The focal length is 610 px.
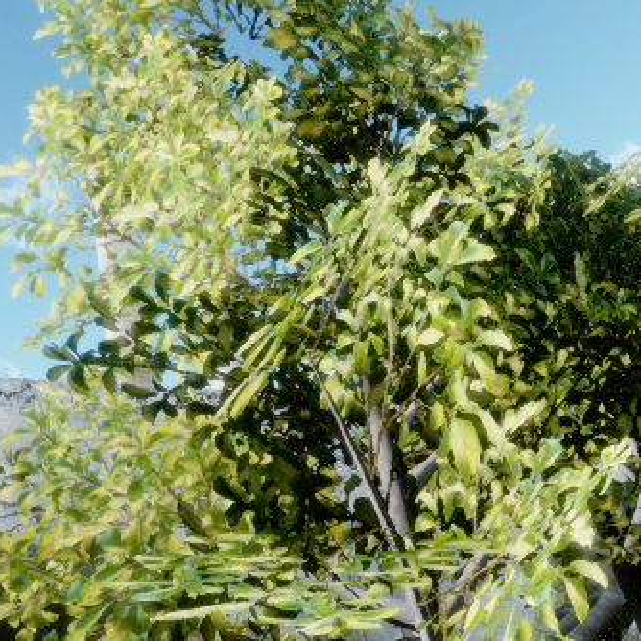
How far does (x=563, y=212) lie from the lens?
23.8 ft

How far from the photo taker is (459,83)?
11.5ft

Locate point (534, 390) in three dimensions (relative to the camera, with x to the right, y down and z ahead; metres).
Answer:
(1.49, 0.46, 4.20)

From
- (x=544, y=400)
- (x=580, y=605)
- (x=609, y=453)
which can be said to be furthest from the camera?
(x=544, y=400)

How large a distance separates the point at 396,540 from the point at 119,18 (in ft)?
15.2

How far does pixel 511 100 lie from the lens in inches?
216

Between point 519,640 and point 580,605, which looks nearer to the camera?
point 580,605

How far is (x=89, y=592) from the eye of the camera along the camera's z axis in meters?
3.63

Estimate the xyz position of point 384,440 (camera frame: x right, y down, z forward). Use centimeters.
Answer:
(47, 77, 433)

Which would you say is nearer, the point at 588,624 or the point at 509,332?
the point at 509,332

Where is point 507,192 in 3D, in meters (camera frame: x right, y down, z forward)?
(1.24, -0.85, 3.85)

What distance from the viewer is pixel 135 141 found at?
3.67 meters

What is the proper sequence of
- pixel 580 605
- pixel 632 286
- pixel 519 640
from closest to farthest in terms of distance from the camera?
pixel 580 605 → pixel 519 640 → pixel 632 286

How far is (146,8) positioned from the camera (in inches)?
210

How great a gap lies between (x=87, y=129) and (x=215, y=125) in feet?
5.02

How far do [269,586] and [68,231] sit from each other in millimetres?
2786

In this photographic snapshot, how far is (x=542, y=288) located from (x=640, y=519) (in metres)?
4.10

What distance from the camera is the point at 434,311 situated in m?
2.47

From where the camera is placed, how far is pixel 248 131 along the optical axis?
3.66m

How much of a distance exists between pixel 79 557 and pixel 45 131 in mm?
2363

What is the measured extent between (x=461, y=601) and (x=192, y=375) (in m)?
2.55

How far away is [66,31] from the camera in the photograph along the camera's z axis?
5.31 meters

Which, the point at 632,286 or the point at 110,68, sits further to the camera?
the point at 632,286
